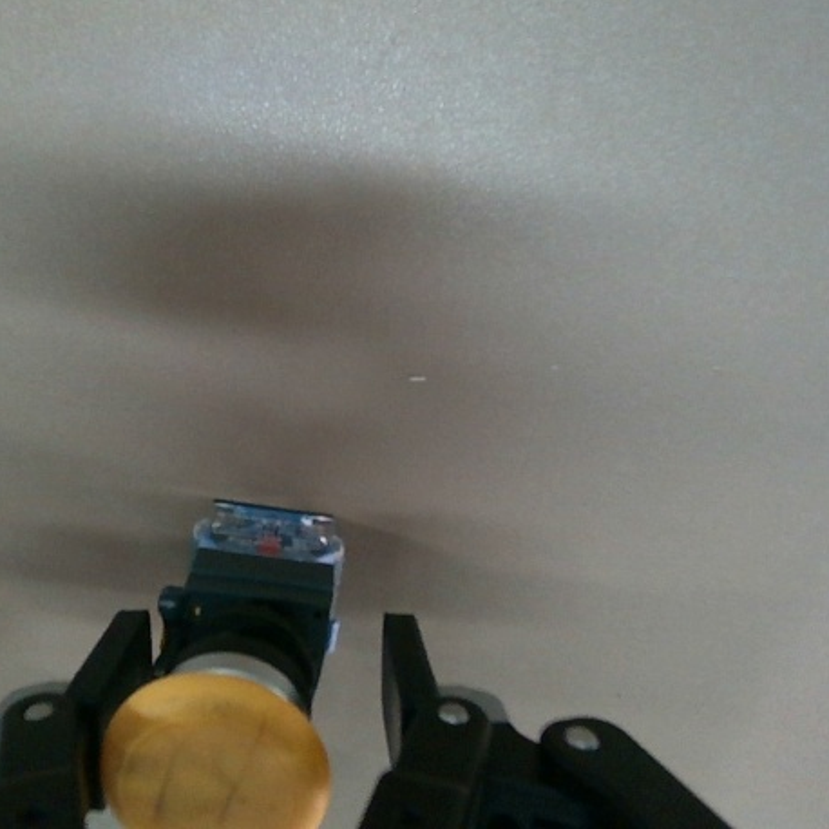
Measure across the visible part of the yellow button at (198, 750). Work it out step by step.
True span ≈ 3.6 cm
Edge pixels: (102, 750), (324, 750)
Span in the image = 324 − 102 = 222 px
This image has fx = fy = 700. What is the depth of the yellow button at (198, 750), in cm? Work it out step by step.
Distance = focal length × true span ÷ span in the image = 700 × 3.6 ÷ 222 = 11.4 cm
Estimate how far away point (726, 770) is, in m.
0.209
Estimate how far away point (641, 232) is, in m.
0.163
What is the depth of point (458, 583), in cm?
19.2
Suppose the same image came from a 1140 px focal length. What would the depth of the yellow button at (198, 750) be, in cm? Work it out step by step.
Distance = focal length × true span ÷ span in the image = 1140 × 3.6 ÷ 222 = 18.5 cm
